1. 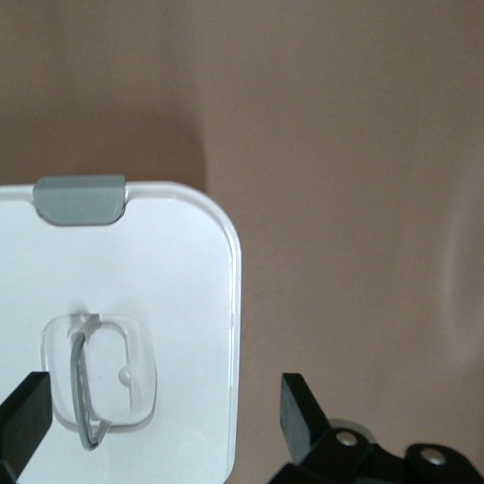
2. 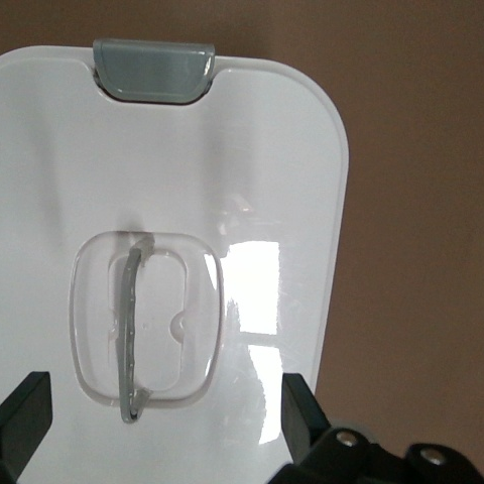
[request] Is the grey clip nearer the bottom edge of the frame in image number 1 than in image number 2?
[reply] Yes
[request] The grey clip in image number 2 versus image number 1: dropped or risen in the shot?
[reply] Risen
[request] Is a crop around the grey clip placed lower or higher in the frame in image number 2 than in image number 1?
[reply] Higher
